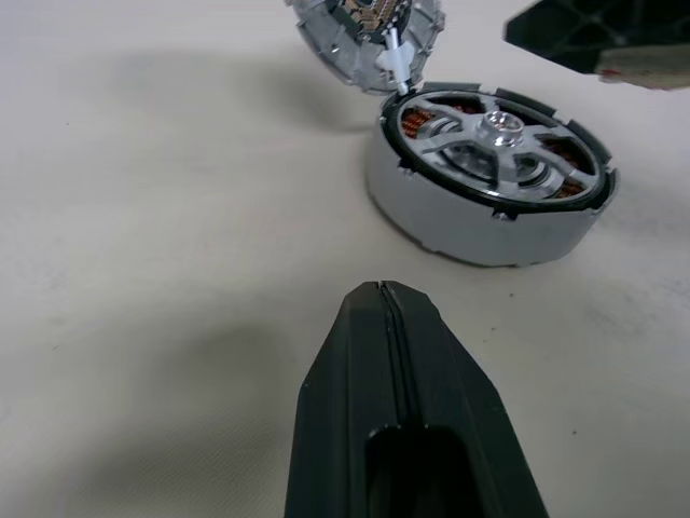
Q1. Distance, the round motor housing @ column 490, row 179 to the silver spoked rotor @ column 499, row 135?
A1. about 2.7 cm

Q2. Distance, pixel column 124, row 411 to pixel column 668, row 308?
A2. about 17.9 cm

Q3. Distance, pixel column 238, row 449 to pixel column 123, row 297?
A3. about 6.0 cm

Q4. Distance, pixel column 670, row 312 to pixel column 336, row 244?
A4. about 12.1 cm

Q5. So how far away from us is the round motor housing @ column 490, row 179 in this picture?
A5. about 15.0 cm

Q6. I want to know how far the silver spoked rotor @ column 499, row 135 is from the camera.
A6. about 16.6 cm

